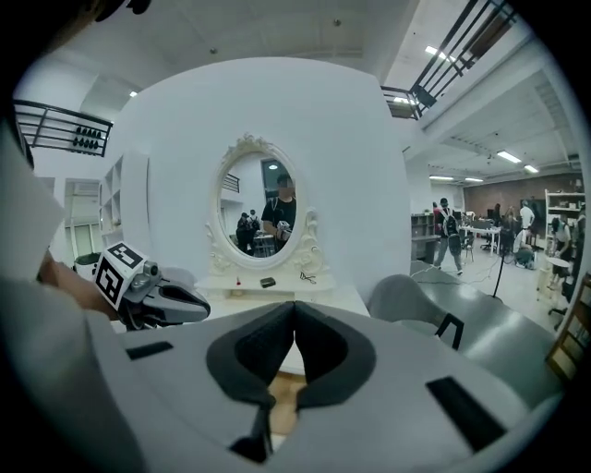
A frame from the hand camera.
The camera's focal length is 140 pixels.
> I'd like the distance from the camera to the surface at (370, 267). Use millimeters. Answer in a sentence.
In camera coordinates, the surface at (370, 267) has a depth of 665 mm.
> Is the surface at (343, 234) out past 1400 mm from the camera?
no
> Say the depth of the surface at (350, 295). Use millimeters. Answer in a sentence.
Measured from the camera, the surface at (350, 295) is 616 mm away.
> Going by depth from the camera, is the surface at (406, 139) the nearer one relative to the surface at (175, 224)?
no
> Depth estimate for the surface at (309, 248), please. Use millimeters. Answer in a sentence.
From where the picture was taken, the surface at (309, 248) is about 667 mm away.
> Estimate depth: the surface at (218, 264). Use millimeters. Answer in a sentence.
Relative to the camera, the surface at (218, 264) sits at a depth of 753 mm.
